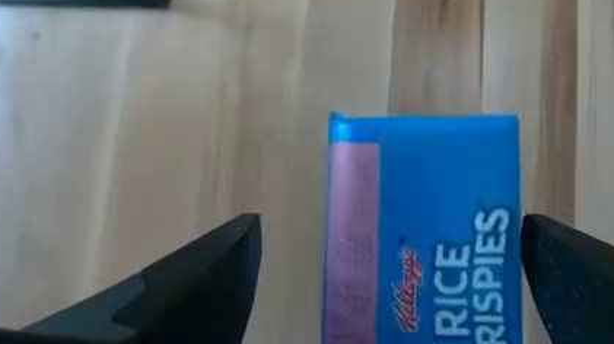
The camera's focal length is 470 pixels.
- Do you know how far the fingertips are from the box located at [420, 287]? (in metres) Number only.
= 0.014
